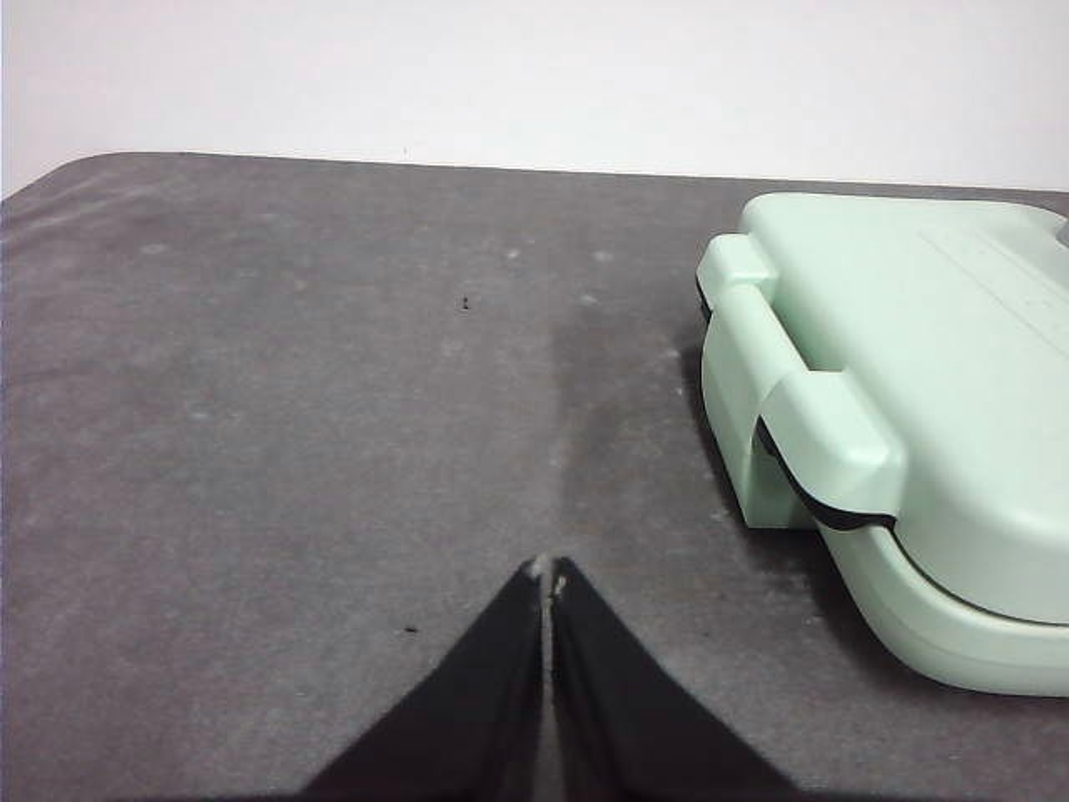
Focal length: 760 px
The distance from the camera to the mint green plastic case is 0.24 m.
